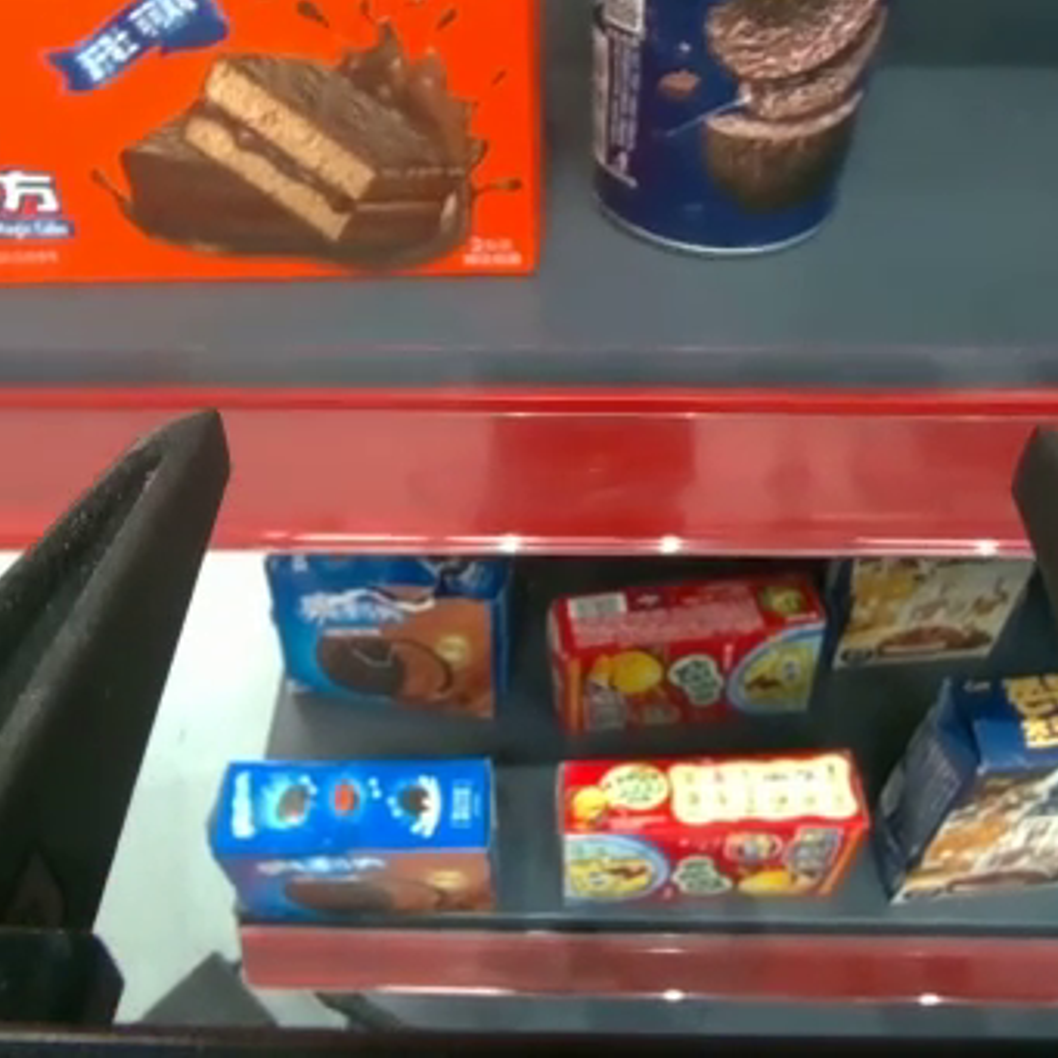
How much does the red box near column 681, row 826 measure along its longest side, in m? Roughly 0.145 meters.
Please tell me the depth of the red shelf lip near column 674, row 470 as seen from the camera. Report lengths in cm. I'd estimate 23.2 centimeters.
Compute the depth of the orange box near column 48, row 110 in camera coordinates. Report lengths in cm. 21.6 centimeters.
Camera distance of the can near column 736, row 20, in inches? It's about 8.2 inches away.
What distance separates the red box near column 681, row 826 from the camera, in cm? Around 48.3 centimeters.
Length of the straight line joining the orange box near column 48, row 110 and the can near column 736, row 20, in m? I'd say 0.147 meters.
